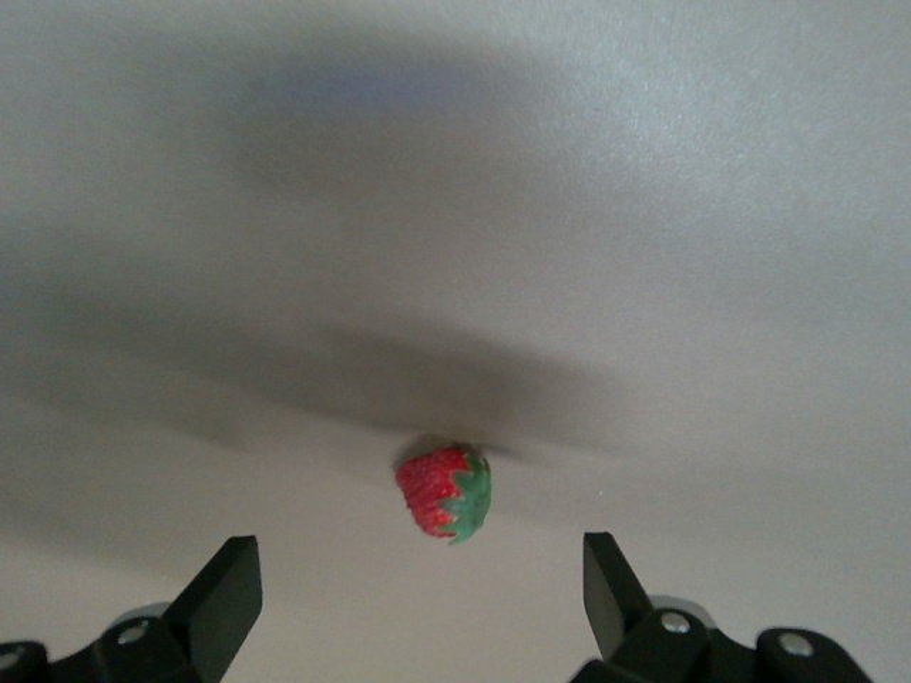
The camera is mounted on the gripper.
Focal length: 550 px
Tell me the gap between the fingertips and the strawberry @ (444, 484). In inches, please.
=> 1 inch.
